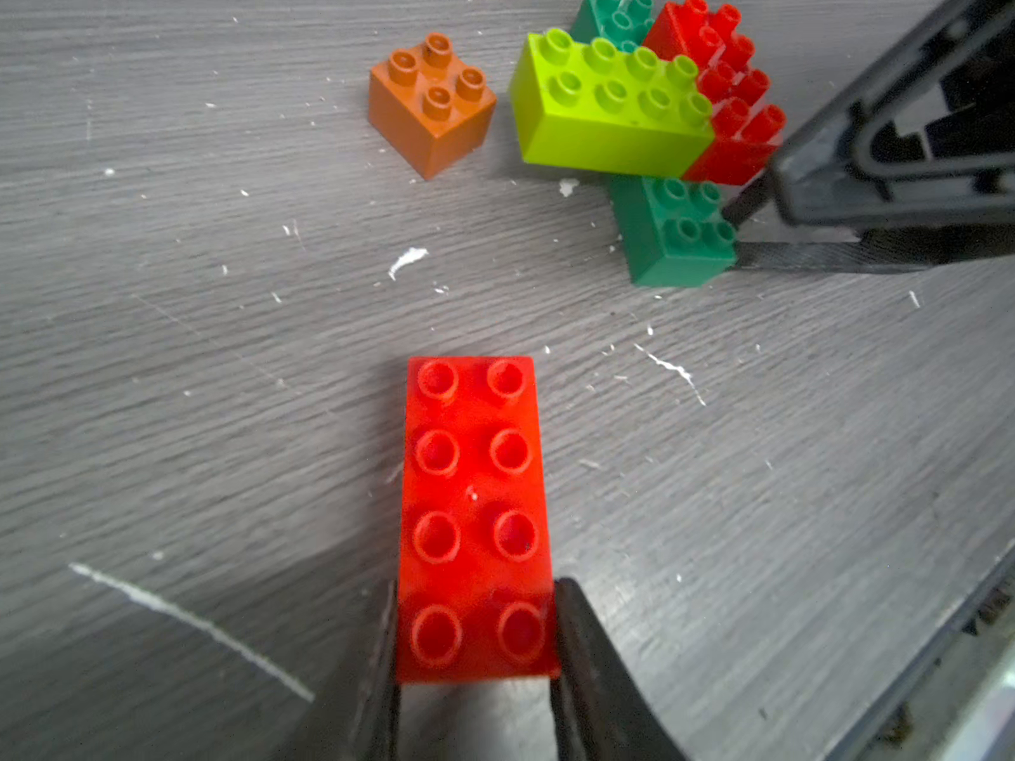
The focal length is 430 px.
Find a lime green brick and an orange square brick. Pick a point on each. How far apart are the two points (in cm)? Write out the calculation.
Lime green brick: pixel (612, 112), depth ≈ 13.3 cm
Orange square brick: pixel (430, 96), depth ≈ 13.8 cm
Gap in the image plane ≈ 5.8 cm
Depth gap = 13.8 - 13.3 = 0.5 cm
Distance = sqrt(gap in the image plane^2 + depth gap^2) = sqrt(5.8^2 + 0.5^2) = 5.8 cm
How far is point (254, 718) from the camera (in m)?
0.091
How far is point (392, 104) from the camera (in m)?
0.141
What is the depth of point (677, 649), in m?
0.121
